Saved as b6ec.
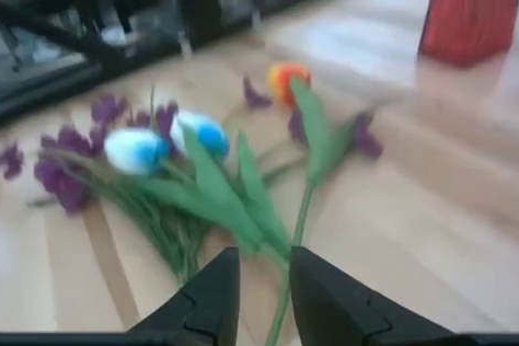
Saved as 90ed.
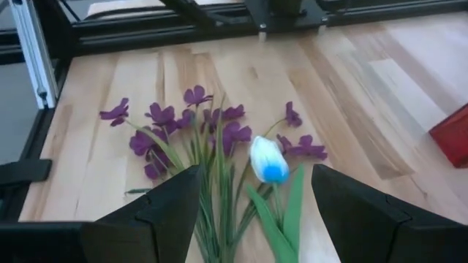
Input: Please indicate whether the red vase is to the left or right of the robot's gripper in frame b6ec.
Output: Right.
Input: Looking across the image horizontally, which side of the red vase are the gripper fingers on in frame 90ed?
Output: Left.
